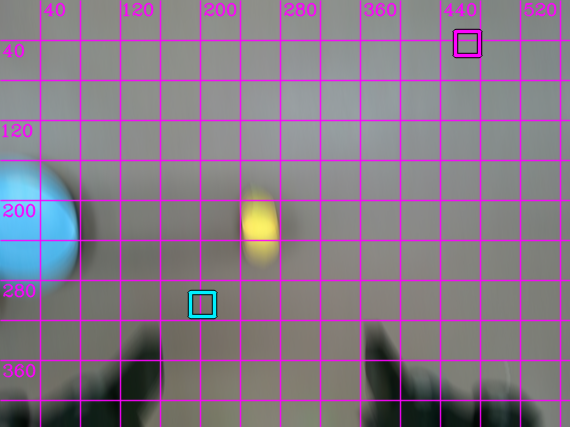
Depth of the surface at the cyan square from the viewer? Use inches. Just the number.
25.2
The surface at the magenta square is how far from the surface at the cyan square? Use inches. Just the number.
25.1
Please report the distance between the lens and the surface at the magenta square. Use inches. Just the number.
21.7
